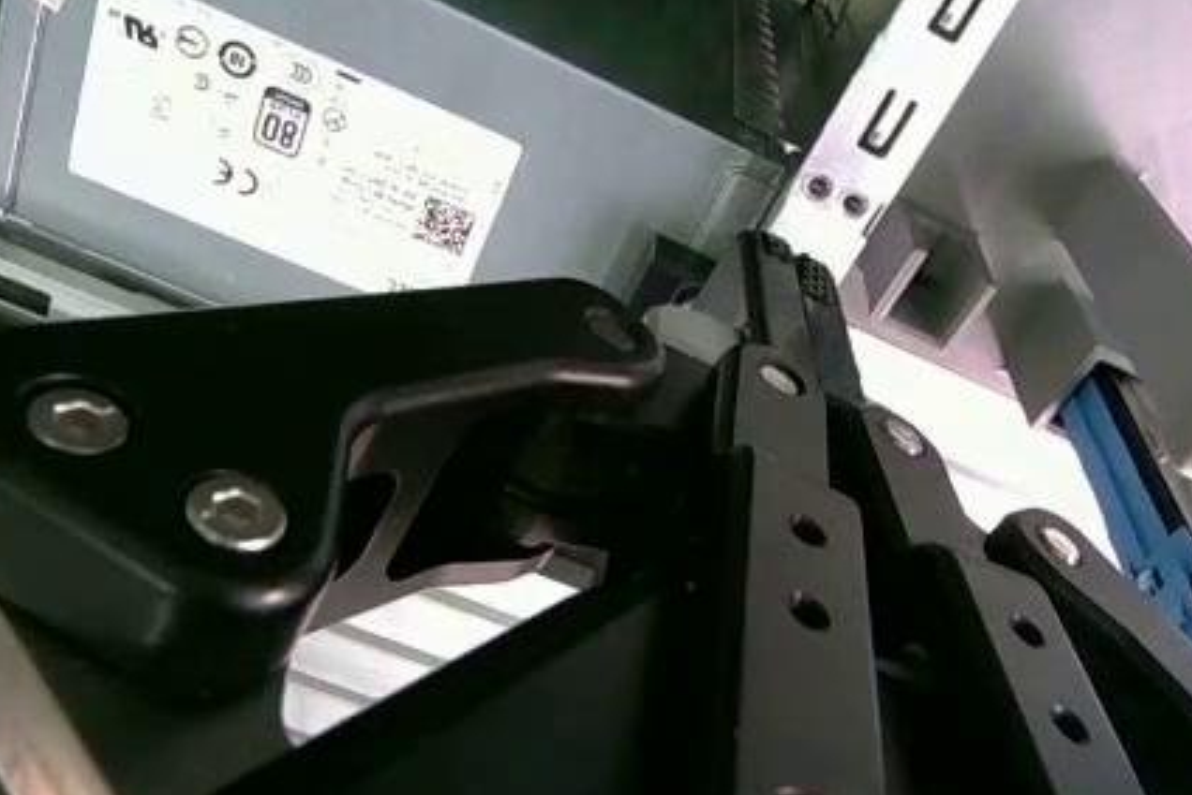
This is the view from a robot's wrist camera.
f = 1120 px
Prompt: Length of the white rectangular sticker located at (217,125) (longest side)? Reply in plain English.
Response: Somewhere around 77 millimeters.

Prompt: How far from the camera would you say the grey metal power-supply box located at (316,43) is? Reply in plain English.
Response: The depth is 196 millimeters.

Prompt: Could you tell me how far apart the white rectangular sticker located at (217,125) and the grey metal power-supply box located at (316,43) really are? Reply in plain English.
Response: approx 26 millimeters

